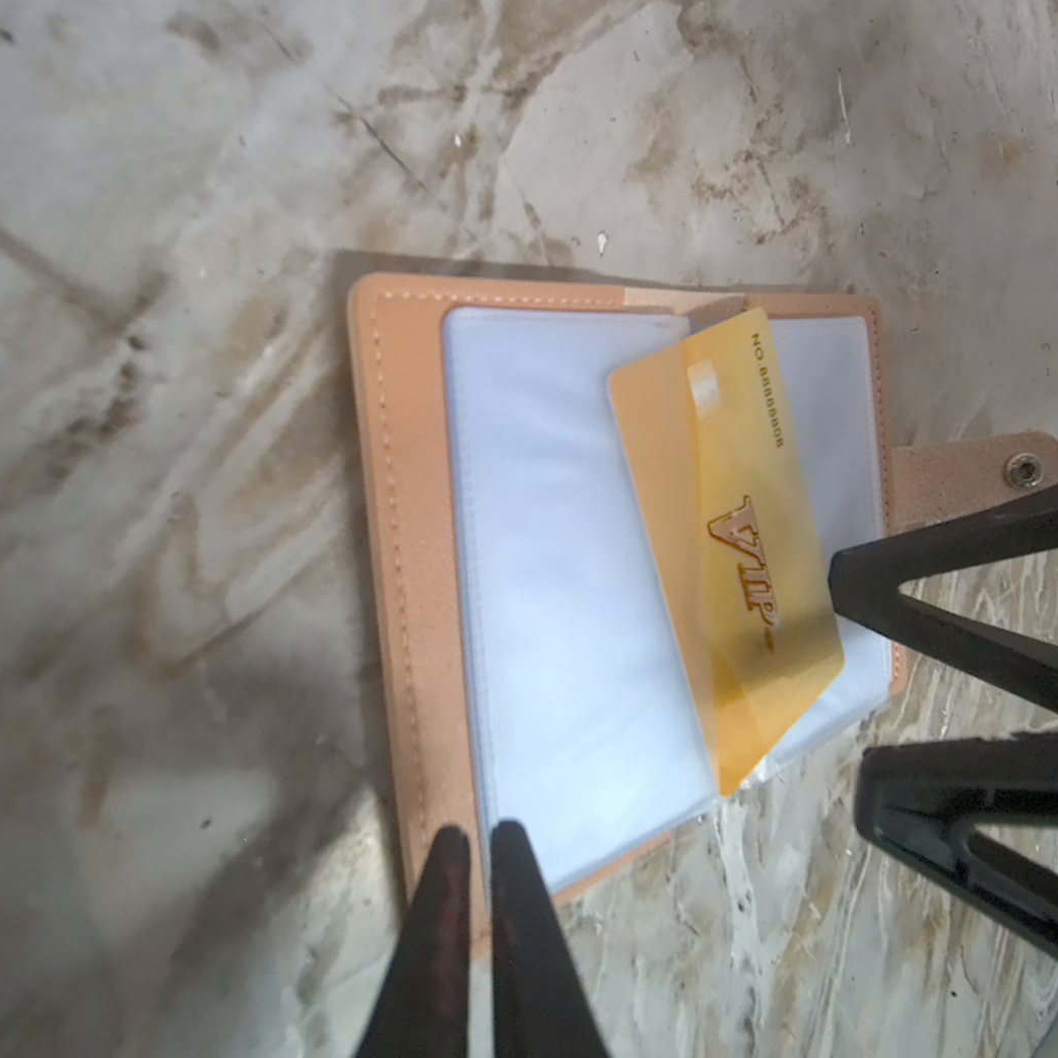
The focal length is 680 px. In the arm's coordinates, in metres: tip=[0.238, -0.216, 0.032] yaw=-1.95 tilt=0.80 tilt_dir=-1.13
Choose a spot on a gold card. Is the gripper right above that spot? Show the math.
Gold card: at (698, 400)
Spot straight below the gripper: (420, 821)
Error right in the image ~ 0.059 m
Error up in the image ~ 0.068 m
Image right, in the arm's axes = (cos(yaw), sin(yaw)) = (cos(-1.95), sin(-1.95)) = (-0.370, -0.929)
Image up, in the arm's axes = (-sin(yaw), cos(yaw)) = (0.929, -0.370)
Move = error right * image right + error up * image up = 0.059 * (-0.370, -0.929) + 0.068 * (0.929, -0.370) = (0.041, -0.080) m
Target = tip + move = (0.238, -0.216) + (0.041, -0.080) = (0.279, -0.296) m
Length of the move = sqrt(0.041**2 + (-0.080)**2) = 0.090 m
Lined up (within 0.02 m)? 0.090 >= 0.02, so no
